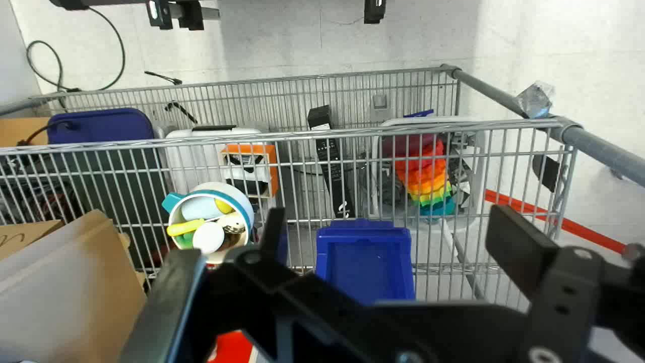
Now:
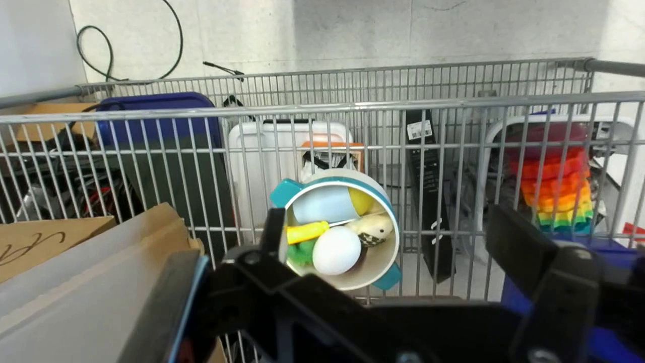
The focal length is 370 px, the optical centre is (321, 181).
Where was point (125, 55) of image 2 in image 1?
[73, 66]
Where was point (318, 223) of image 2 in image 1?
[197, 220]
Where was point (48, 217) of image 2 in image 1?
[11, 220]
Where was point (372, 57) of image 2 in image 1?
[291, 65]
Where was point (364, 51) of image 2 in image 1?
[284, 60]
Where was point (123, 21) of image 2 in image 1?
[68, 36]
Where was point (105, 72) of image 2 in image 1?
[55, 83]
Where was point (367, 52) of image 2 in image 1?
[286, 61]
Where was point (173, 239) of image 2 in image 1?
[106, 234]
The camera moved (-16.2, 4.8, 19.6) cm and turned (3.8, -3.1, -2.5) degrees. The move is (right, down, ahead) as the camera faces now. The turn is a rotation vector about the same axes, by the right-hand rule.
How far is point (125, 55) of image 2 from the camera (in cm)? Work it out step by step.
Same point in image 1: (73, 66)
Lens distortion: small
Without the rotation = (73, 66) rotated by (-3.8, 3.1, 2.5) degrees = (110, 86)
Shift in y = 86 - 55 = 31 px
Pixels from centre = 86 - 181 = -95 px
Depth = (focal length * move down - pixels from centre * move ahead) / shift = (370 * 4.8 - (-95) * 19.6) / 31 = (1776 - (-1862)) / 31 = 3638 / 31 = 117.4 cm
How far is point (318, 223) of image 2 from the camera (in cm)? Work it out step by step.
Same point in image 1: (197, 220)
Lens distortion: small
Without the rotation = (197, 220) rotated by (-3.8, 3.1, 2.5) degrees = (216, 239)
Shift in x = 216 - 318 = -102 px
Pixels from centre = 216 - 321 = -105 px
Depth = (focal length * move right - pixels from centre * move ahead) / shift = (370 * (-16.2) - (-105) * 19.6) / (-102) = (-5994 - (-2058)) / (-102) = -3936 / (-102) = 38.6 cm
